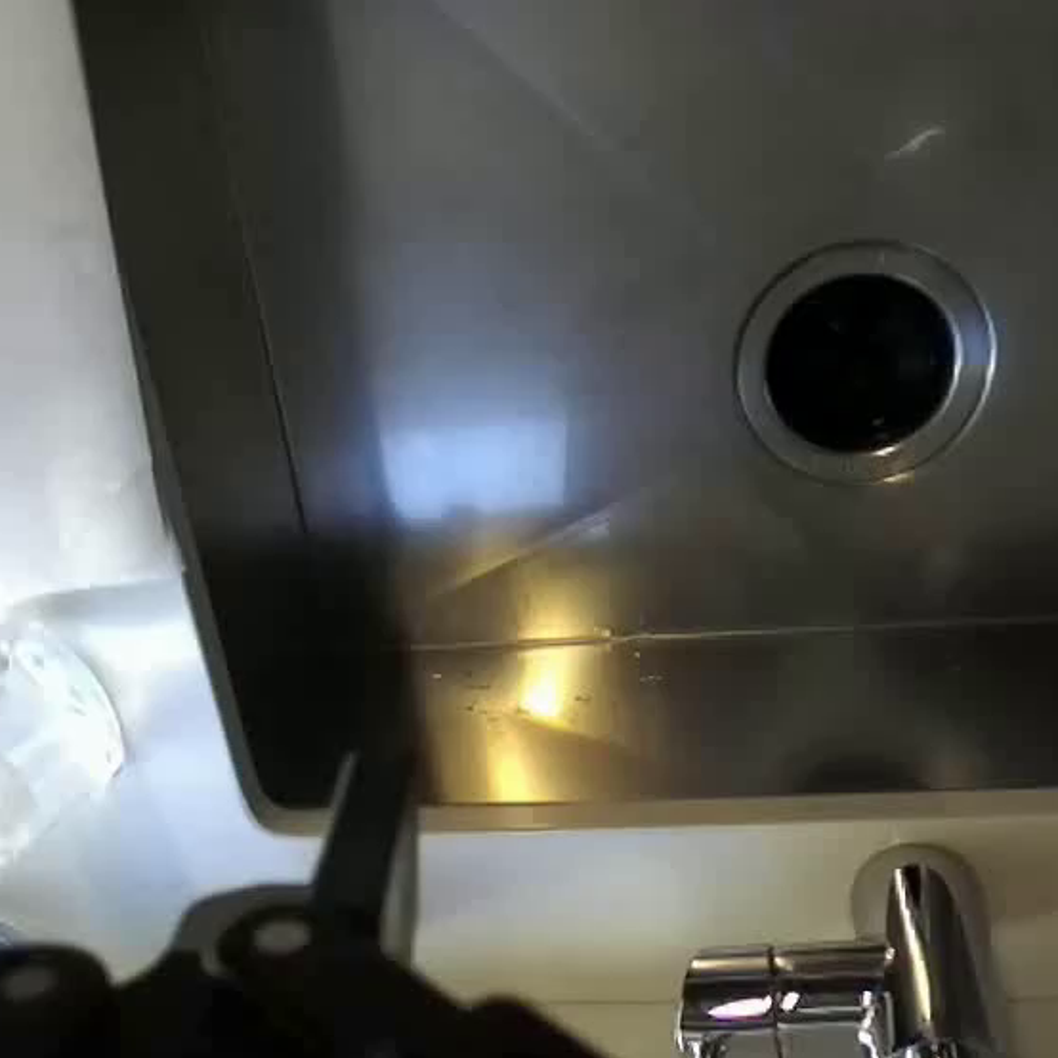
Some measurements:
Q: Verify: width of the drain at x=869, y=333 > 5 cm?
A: Yes
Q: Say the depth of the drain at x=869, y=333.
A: About 655 mm
